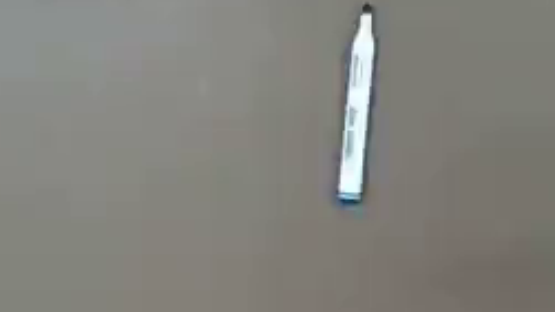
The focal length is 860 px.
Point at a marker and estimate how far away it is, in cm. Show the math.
Location: (363, 45)
Endpoints: (349, 202), (366, 6)
Size in the image = √((366 - 349)² + (202 - 6)²) = 197 px
Actual size ≈ 13.5 cm
Distance from the camera = focal length · actual size / size in the image = 860 · 13.5 / 197 = 58.9 cm
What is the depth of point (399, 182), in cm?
60.5
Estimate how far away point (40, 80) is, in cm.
61.8
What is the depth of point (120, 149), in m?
0.619
